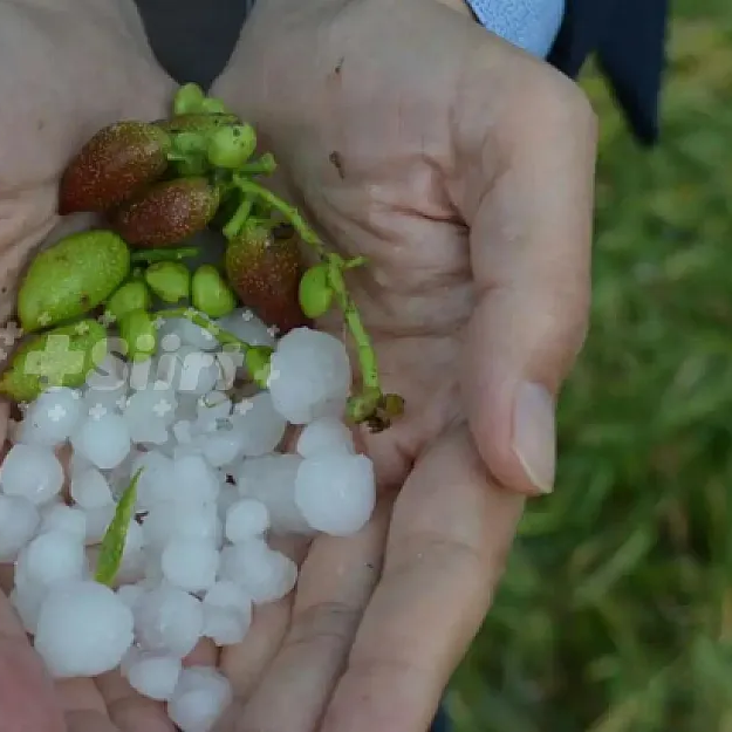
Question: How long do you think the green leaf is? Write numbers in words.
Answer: Two centimetres

